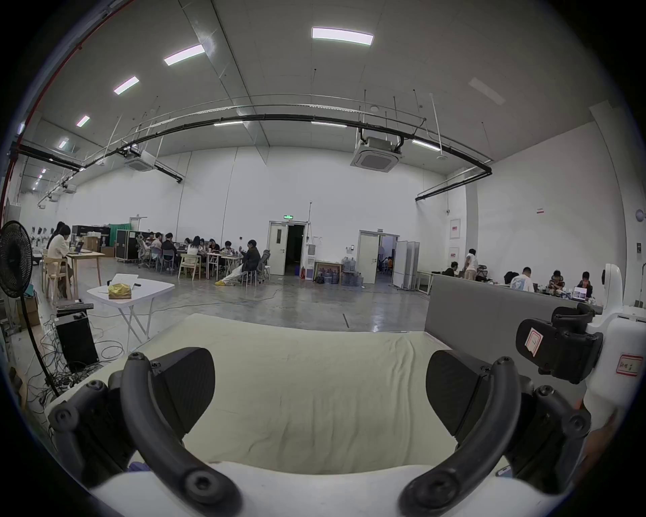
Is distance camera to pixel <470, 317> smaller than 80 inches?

Yes

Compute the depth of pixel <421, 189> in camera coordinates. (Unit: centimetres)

759.6 centimetres

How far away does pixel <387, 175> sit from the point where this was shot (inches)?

294.1 inches

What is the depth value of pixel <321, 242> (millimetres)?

7401 millimetres

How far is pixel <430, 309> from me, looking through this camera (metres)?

1.429 metres

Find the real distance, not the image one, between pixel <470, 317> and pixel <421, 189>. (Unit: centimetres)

829.9 centimetres

